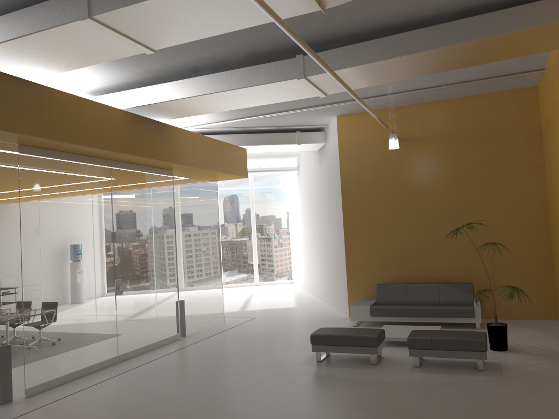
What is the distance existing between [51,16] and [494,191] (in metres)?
8.24

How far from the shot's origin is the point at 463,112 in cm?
987

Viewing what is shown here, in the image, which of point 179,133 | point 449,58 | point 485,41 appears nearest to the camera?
point 485,41

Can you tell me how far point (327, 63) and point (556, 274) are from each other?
19.5 feet

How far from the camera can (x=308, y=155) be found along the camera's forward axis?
1445 centimetres

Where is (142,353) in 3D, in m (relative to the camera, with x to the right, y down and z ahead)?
(-2.35, 2.48, 8.30)

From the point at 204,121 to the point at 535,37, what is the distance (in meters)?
6.87

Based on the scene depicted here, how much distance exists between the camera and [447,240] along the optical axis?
32.5ft

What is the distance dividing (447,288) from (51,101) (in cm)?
765

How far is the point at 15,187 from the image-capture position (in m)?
6.26

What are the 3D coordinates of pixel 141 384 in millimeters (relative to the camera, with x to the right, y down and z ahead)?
(-1864, 2357, 6521)

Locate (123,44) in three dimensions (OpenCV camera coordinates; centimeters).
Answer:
(-173, -183, 536)

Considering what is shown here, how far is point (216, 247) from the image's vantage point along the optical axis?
35.6ft

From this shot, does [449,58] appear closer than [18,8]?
No

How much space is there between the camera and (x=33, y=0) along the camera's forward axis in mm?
5069

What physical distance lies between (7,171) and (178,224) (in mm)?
3754

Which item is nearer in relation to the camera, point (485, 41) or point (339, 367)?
point (485, 41)

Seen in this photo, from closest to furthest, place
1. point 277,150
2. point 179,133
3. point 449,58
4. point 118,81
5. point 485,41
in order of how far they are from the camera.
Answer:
1. point 485,41
2. point 449,58
3. point 118,81
4. point 179,133
5. point 277,150

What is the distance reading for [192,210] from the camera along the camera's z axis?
10.1m

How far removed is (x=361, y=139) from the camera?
420 inches

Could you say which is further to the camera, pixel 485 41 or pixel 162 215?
pixel 162 215

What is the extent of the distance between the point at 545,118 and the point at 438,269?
3493mm

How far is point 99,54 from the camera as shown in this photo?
5621 mm
